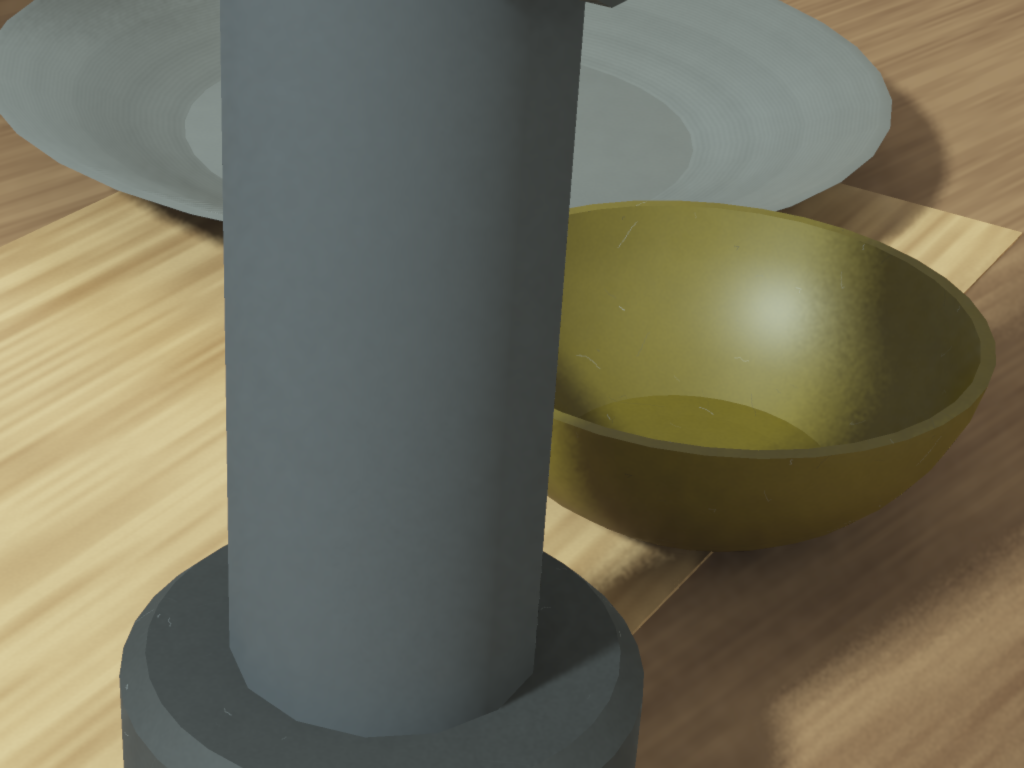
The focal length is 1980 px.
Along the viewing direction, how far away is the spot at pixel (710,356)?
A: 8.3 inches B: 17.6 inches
B

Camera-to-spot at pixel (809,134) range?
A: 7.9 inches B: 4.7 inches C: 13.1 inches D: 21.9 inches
D

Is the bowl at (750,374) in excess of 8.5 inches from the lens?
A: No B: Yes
B

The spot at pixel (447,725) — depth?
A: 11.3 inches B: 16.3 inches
A

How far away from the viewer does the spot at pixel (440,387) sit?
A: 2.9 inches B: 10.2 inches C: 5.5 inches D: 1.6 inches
B

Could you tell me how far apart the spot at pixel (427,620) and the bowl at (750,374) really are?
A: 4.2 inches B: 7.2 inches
B

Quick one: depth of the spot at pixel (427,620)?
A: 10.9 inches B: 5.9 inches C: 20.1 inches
A

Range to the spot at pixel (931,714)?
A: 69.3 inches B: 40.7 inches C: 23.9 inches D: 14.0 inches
D

